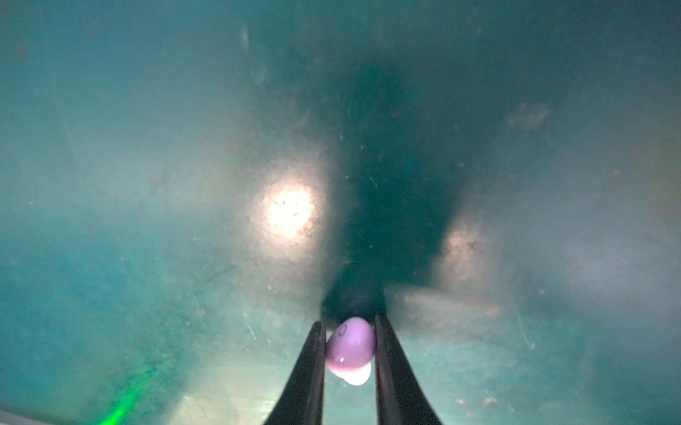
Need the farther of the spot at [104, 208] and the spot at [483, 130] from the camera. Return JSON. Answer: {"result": "spot at [104, 208]"}
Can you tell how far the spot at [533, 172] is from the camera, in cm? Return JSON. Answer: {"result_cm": 6.8}
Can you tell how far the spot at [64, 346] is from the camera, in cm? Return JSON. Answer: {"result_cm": 13.6}
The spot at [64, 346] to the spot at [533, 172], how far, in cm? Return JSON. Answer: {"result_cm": 24.0}
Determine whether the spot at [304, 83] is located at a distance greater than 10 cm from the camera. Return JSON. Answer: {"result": false}
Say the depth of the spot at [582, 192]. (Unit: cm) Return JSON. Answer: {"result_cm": 6.8}
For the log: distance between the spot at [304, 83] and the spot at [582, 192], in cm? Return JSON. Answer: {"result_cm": 8.4}
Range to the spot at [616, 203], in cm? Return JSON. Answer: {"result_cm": 6.8}
